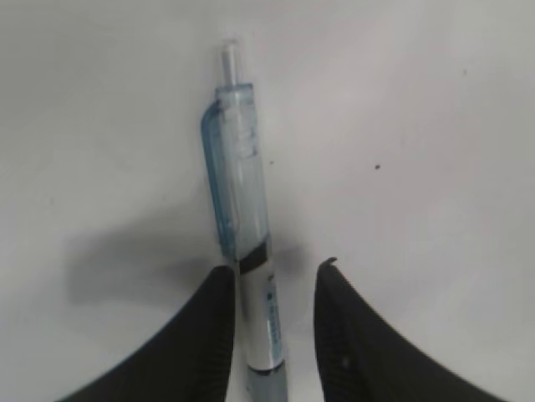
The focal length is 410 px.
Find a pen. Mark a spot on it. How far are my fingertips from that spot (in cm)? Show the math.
Where the fingertips would meet: pixel (275, 295), depth ≈ 12.0 cm
Pen: pixel (229, 121), depth ≈ 10.9 cm
Ahead = object depth - fingertip depth = 10.9 - 12.0 = -1.1 cm
Right of the fingertips ≈ -1.2 cm
Down from the fingertips ≈ -4.9 cm
Total distance = sqrt(ahead^2 + right^2 + down^2) = sqrt((-1.1)^2 + (-1.2)^2 + (-4.9)^2) = 5.2 cm
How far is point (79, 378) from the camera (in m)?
0.12
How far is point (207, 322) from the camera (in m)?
0.09
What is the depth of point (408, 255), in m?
0.13
